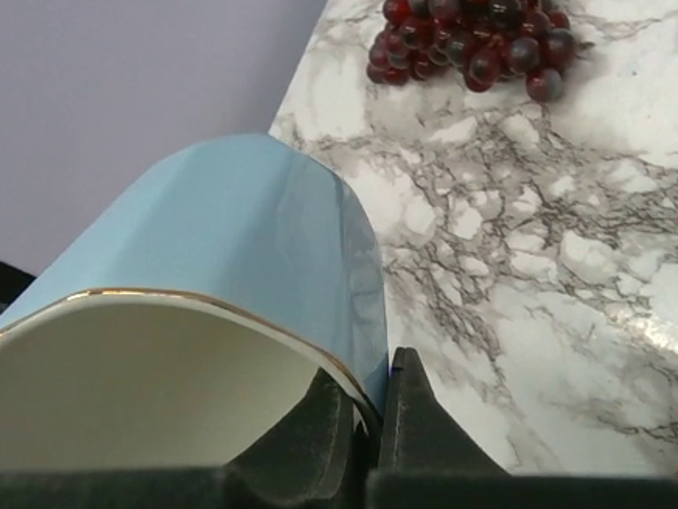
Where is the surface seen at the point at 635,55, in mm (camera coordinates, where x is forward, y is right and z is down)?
(335, 169, -114)

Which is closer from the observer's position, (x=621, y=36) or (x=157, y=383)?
(x=157, y=383)

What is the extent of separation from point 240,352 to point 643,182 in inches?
9.62

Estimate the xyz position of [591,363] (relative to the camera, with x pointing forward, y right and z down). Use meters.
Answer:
(0.302, 0.131, 0.056)

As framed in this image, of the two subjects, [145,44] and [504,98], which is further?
[145,44]

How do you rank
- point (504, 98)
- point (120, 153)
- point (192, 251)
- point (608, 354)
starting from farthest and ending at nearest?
point (120, 153) → point (504, 98) → point (608, 354) → point (192, 251)

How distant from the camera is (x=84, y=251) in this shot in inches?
4.86

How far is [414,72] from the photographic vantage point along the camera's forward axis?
0.458 m

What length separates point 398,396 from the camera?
0.105 metres

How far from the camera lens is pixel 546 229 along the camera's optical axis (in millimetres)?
346

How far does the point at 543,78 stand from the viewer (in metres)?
0.347

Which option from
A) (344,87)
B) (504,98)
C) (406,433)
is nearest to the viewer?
(406,433)

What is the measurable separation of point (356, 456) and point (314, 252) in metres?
0.054

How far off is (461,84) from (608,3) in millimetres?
112

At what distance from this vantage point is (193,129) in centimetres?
61.5

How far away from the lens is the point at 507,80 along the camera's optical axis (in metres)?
0.403

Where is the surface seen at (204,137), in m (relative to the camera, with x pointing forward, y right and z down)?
(0.624, -0.131, -0.114)

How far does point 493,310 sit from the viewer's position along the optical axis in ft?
1.174

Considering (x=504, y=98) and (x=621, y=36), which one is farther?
(x=504, y=98)

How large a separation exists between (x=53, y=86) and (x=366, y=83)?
0.864 ft

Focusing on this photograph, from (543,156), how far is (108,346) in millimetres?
293

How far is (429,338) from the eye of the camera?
0.388 metres

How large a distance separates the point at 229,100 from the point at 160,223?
1.725ft
